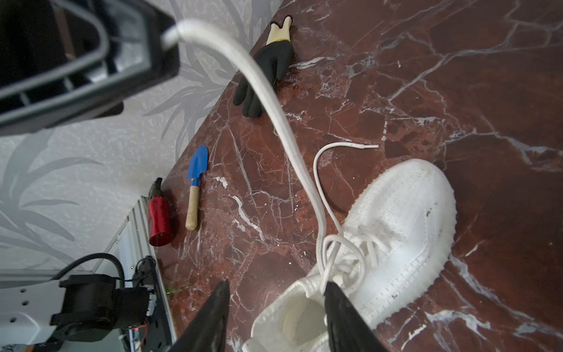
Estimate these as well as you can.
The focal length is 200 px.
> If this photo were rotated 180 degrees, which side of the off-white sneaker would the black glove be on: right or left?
right
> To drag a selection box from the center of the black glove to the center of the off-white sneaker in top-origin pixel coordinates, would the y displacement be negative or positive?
positive
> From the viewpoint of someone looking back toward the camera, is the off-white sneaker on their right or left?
left
